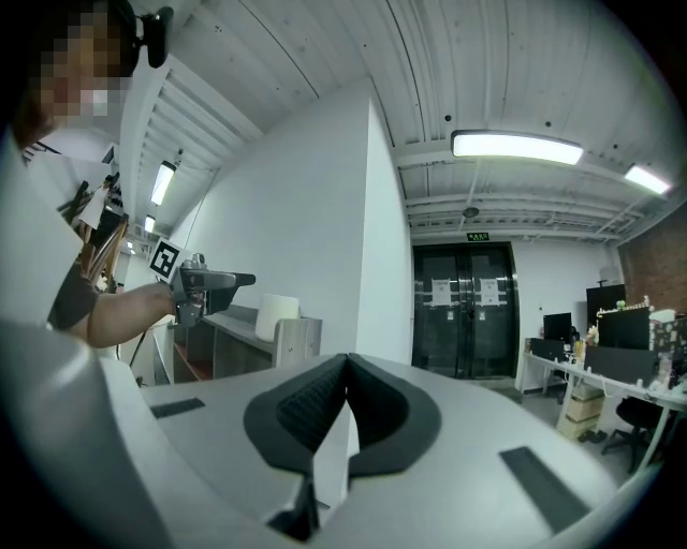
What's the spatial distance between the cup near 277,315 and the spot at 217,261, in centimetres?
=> 73.2
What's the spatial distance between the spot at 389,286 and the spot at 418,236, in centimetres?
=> 222.7
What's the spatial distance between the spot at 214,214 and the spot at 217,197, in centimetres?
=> 24.5
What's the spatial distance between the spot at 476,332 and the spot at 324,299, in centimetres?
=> 301.4
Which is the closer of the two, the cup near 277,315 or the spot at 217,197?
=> cup near 277,315
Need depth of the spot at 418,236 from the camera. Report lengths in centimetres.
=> 249.9
